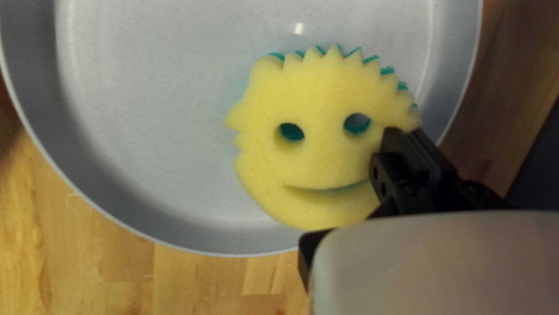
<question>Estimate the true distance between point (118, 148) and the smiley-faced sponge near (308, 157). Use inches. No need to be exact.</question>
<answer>5 inches</answer>
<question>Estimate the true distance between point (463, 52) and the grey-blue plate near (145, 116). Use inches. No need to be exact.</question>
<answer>8 inches</answer>
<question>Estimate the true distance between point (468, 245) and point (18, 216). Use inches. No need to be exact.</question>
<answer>10 inches</answer>
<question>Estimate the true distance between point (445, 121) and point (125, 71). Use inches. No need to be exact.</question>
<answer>8 inches</answer>
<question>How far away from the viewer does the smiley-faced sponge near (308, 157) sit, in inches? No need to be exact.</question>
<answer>It's about 6 inches away.</answer>
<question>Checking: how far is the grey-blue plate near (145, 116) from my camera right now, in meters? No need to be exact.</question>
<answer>I'd say 0.18 meters.</answer>
